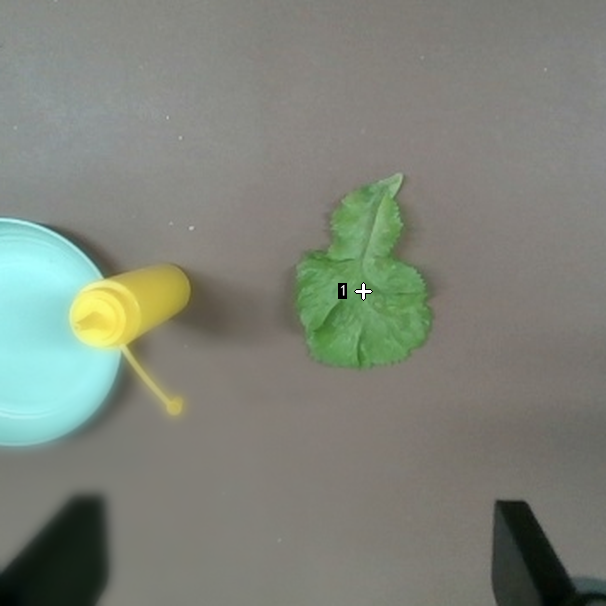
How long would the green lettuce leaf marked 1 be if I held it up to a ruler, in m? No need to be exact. 0.14 m
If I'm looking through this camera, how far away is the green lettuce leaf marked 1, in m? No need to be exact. 0.56 m
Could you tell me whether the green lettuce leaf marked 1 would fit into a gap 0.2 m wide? Yes
